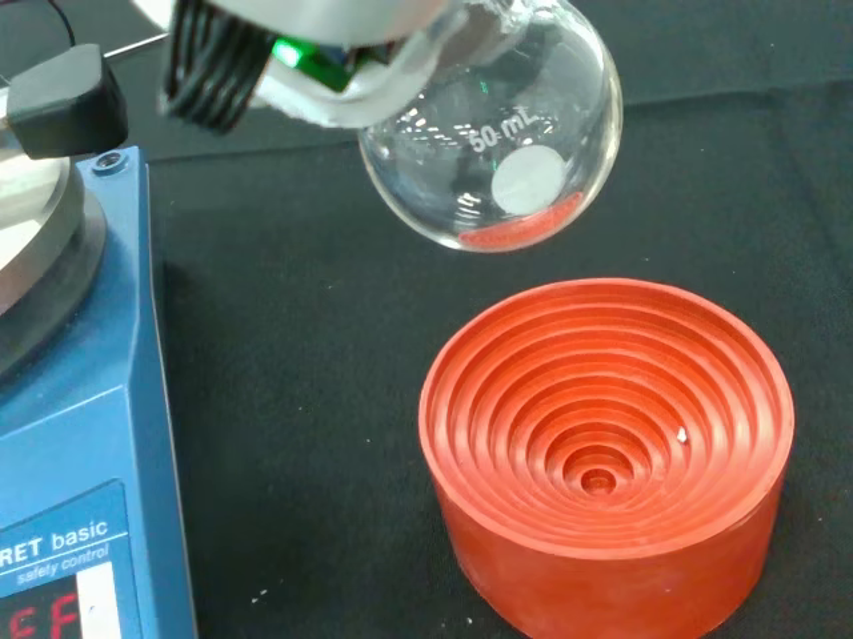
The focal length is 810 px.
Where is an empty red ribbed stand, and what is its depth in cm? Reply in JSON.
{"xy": [607, 446], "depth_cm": 24.8}
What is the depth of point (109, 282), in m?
0.272
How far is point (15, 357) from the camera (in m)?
0.238
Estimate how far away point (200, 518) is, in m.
0.268
